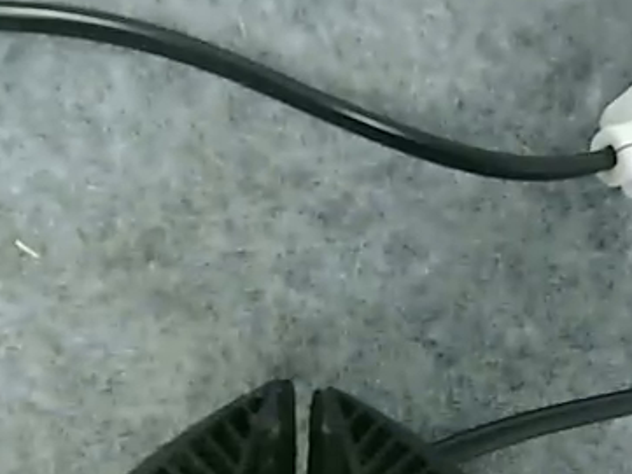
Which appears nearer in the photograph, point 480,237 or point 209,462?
point 209,462

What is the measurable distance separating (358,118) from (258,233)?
0.027 meters

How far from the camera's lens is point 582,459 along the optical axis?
0.139m

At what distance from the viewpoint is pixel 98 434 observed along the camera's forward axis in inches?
5.16

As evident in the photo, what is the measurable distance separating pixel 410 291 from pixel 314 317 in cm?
1.8

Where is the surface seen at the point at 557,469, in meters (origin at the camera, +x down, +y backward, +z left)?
(0.041, -0.139, -0.043)

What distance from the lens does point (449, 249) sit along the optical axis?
5.60 inches

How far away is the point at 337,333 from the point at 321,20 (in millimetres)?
57

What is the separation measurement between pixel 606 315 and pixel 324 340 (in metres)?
0.052

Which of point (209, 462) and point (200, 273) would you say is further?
point (200, 273)

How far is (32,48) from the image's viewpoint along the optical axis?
139 millimetres

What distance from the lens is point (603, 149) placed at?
13.7cm

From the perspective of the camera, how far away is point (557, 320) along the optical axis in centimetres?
14.3

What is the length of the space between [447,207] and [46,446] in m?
0.080

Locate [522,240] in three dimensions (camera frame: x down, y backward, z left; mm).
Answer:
(1, -144, -38)

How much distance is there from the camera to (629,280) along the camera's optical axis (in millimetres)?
145

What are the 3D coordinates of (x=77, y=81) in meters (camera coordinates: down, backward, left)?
(-0.027, -0.139, 0.041)

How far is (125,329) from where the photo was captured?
0.134m

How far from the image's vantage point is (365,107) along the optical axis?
144 mm

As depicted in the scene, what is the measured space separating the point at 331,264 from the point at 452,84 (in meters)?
0.040
